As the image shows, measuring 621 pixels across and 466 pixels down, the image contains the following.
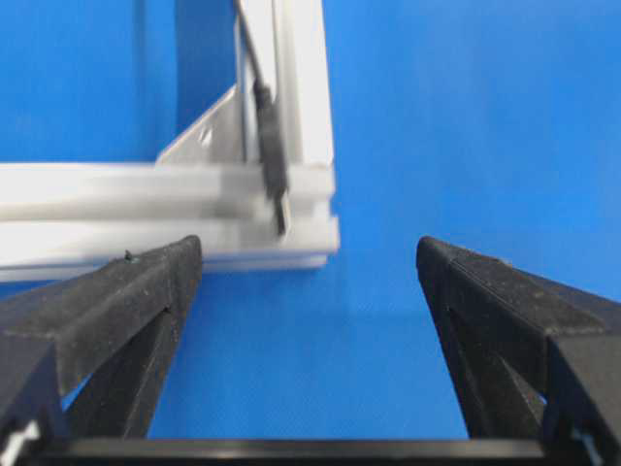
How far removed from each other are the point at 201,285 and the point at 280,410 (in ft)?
0.159

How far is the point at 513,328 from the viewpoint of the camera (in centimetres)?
9.3

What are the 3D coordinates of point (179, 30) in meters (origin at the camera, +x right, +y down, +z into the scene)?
(-0.046, -0.075, 0.233)

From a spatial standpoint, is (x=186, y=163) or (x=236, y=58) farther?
(x=236, y=58)

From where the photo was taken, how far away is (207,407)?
0.647 feet

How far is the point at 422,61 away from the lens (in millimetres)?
252

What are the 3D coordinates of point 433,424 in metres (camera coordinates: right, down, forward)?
(0.046, 0.067, 0.210)

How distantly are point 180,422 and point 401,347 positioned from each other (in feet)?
0.258

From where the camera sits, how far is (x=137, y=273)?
0.112 meters

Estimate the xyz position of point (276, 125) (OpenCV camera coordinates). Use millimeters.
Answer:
(-7, -32, 189)

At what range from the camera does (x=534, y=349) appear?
0.282 ft

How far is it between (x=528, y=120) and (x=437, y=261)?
0.145 m

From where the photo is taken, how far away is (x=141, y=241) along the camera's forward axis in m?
0.181

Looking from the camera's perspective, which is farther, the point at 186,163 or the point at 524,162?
the point at 524,162

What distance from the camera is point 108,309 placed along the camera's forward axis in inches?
3.67

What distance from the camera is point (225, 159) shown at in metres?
0.198

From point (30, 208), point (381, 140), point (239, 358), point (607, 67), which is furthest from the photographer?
point (607, 67)

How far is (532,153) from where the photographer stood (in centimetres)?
25.0

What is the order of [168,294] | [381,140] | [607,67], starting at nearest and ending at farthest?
[168,294] → [381,140] → [607,67]

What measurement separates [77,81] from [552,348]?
0.624 ft

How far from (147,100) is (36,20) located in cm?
5.0

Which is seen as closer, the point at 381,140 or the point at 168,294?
the point at 168,294

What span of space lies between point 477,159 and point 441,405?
0.096m
